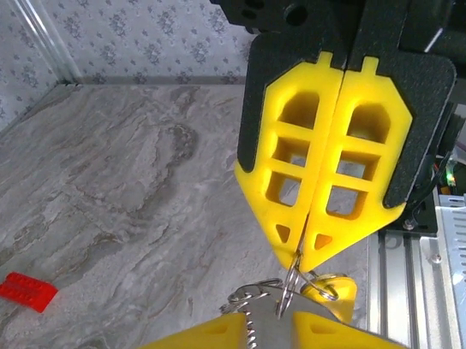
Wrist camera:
<question>my fingertips and the red block: how far apart? Tell me briefly.</question>
<answer>43.5 cm, roughly.</answer>
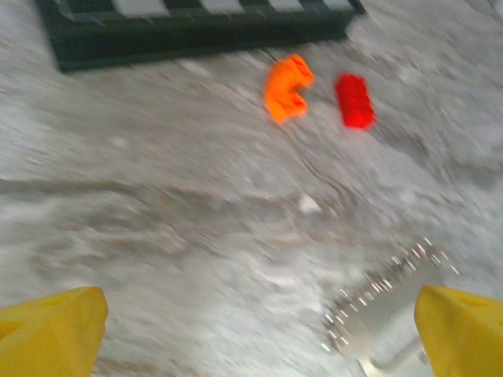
<question>my fingertips and the red block: how far apart? Tell me briefly.</question>
<answer>30.3 cm, roughly.</answer>
